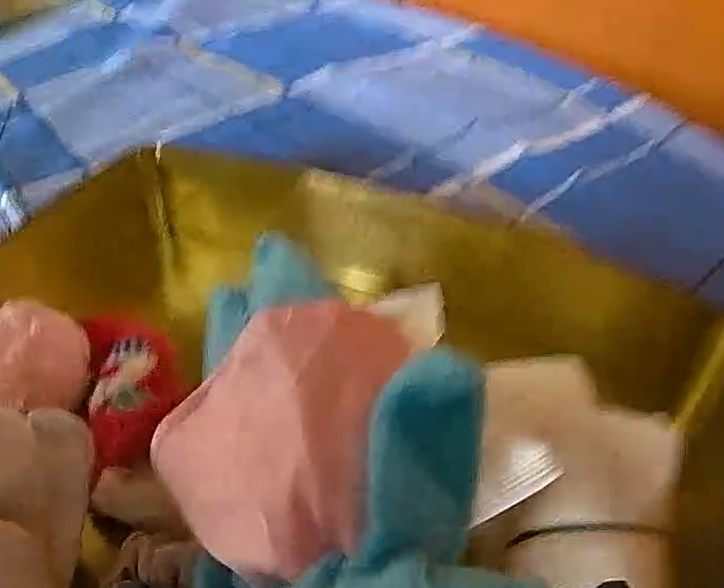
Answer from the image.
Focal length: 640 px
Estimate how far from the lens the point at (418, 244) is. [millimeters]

257mm

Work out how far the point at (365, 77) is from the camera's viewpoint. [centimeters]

46.6cm

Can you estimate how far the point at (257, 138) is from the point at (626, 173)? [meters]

0.228m

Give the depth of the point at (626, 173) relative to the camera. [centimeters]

36.7cm

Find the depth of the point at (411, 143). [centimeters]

38.5cm

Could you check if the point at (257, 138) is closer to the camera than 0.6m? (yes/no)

yes

